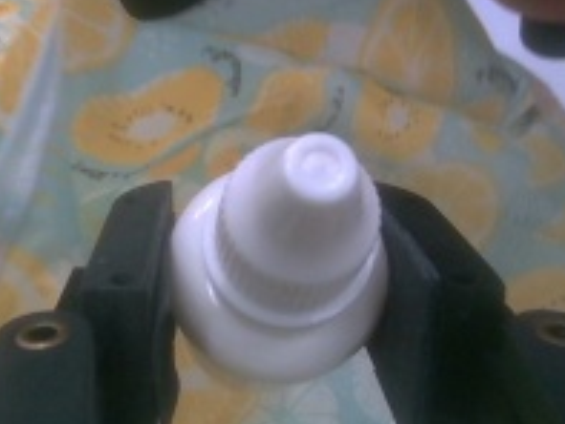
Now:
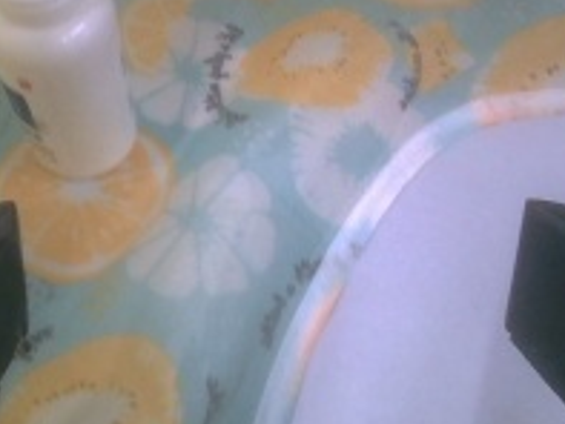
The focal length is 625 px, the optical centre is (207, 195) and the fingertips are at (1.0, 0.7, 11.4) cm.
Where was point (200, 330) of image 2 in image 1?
out of view
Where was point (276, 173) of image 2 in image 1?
[342, 386]
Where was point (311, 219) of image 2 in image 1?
[365, 422]
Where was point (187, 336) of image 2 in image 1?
out of view
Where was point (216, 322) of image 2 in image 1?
out of view
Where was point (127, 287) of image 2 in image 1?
out of view
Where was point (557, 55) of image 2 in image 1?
[545, 299]
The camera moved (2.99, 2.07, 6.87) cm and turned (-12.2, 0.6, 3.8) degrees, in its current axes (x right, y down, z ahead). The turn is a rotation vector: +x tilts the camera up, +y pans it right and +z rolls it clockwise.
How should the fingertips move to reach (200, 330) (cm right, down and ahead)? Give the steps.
In image 1: out of view, so can't triangulate
Depth by eye ≈ 14.2 cm
Right of the camera = (x - centre x) * depth / focal length = (200 - 207) * 14.2 / 625 = -0.2 cm
Down from the camera = (y - centre y) * depth / focal length = (330 - 195) * 14.2 / 625 = 3.1 cm
Offset = (right, down, depth) - fingertips = (-0.2, 3.1, 14.2) - (1.0, 0.7, 11.4) = (-1.2, 2.4, 2.8) cm
Is that point where the fingertips would close? no
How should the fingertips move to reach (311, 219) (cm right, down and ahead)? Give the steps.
In image 1: (365, 422)
Lens distortion: small
Without the rotation = (365, 422) rotated by (12.2, -0.6, -3.8) degrees = (360, 270)
Parallax in y = 270 - 219 = 51 px
Pixels from centre = 270 - 195 = 75 px
Depth = (focal length * move down - pixels from centre * move ahead) / parallax = (625 * 2.07 - 75 * 6.87) / 51 = (1293.75 - 515.25) / 51 = 778.5 / 51 = 15.3 cm
Right of the camera = (x - centre x) * depth / focal length = (311 - 207) * 15.3 / 625 = 2.5 cm
Down from the camera = (y - centre y) * depth / focal length = (219 - 195) * 15.3 / 625 = 0.6 cm
Offset = (right, down, depth) - fingertips = (2.5, 0.6, 15.3) - (1.0, 0.7, 11.4) = (1.5, -0.1, 3.9) cm
Is that point where the fingertips would close? no
